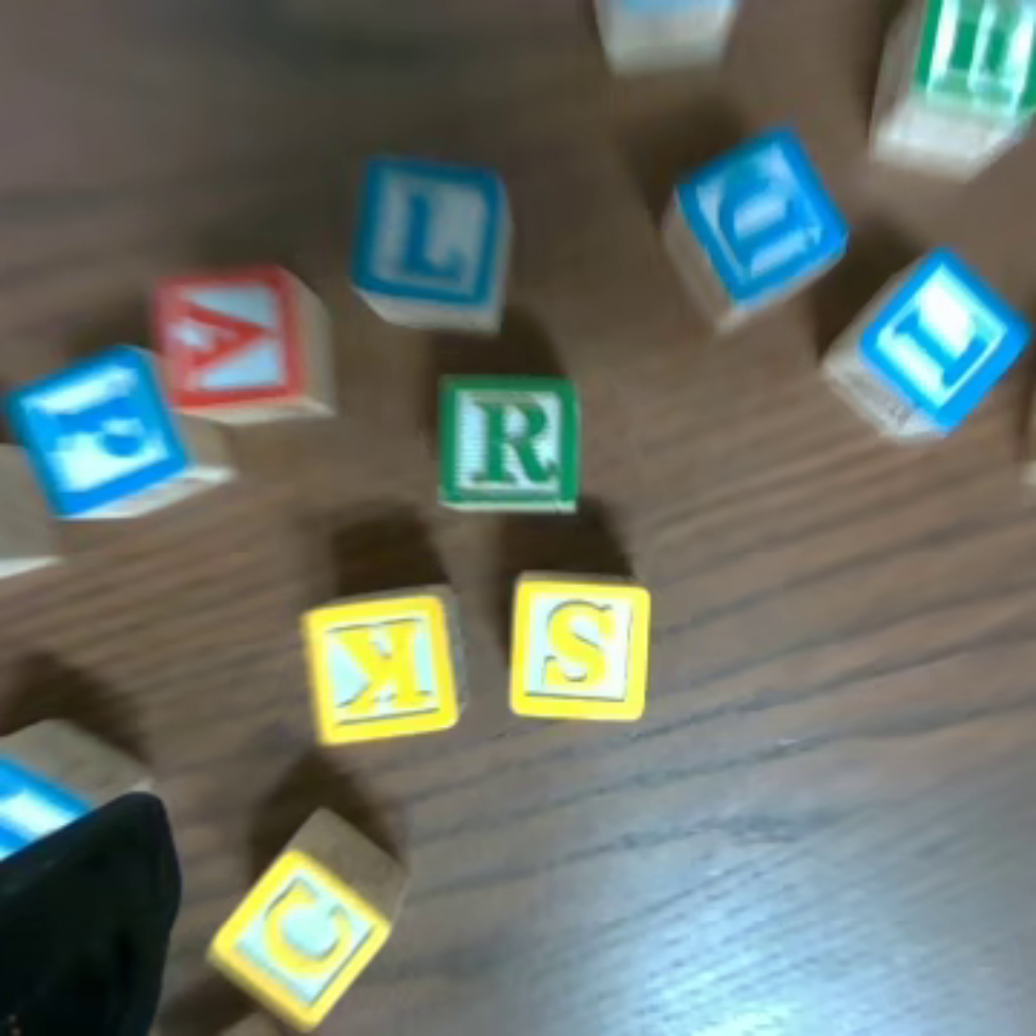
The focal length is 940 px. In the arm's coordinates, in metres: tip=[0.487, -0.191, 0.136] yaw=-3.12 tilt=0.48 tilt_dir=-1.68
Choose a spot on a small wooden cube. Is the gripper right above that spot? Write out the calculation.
Small wooden cube: at (306, 930)
Where the gripper would land: (565, 680)
Gap right in the image ~ -0.056 m
Gap up in the image ~ -0.056 m
Image right, in the arm's axes = (cos(yaw), sin(yaw)) = (cos(-3.12), sin(-3.12)) = (-1.000, -0.022)
Image up, in the arm's axes = (-sin(yaw), cos(yaw)) = (0.022, -1.000)
Move = gap right * image right + gap up * image up = -0.056 * (-1.000, -0.022) + (-0.056) * (0.022, -1.000) = (0.055, 0.057) m
Goal = tip + move = (0.487, -0.191) + (0.055, 0.057) = (0.542, -0.134) m
Distance to move = sqrt(0.055**2 + 0.057**2) = 0.079 m
Lined up (within 0.02 m)? 0.079 >= 0.02, so no
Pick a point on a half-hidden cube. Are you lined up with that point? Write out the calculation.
Half-hidden cube: at (755, 231)
Where the gripper would land: (565, 680)
Gap right in the image ~ 0.042 m
Gap up in the image ~ 0.101 m
Image right, in the arm's axes = (cos(yaw), sin(yaw)) = (cos(-3.12), sin(-3.12)) = (-1.000, -0.022)
Image up, in the arm's axes = (-sin(yaw), cos(yaw)) = (0.022, -1.000)
Move = gap right * image right + gap up * image up = 0.042 * (-1.000, -0.022) + 0.101 * (0.022, -1.000) = (-0.040, -0.102) m
Goal = tip + move = (0.487, -0.191) + (-0.040, -0.102) = (0.447, -0.293) m
Distance to move = sqrt((-0.040)**2 + (-0.102)**2) = 0.110 m
Lined up (within 0.02 m)? 0.110 >= 0.02, so no
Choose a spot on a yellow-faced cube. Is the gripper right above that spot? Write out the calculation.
Yellow-faced cube: at (582, 614)
Where the gripper would land: (565, 680)
Gap right in the image ~ 0.004 m
Gap up in the image ~ 0.015 m
Image right, in the arm's axes = (cos(yaw), sin(yaw)) = (cos(-3.12), sin(-3.12)) = (-1.000, -0.022)
Image up, in the arm's axes = (-sin(yaw), cos(yaw)) = (0.022, -1.000)
Move = gap right * image right + gap up * image up = 0.004 * (-1.000, -0.022) + 0.015 * (0.022, -1.000) = (-0.004, -0.015) m
Goal = tip + move = (0.487, -0.191) + (-0.004, -0.015) = (0.483, -0.206) m
Distance to move = sqrt((-0.004)**2 + (-0.015)**2) = 0.016 m
Lined up (within 0.02 m)? 0.016 < 0.02, so yes
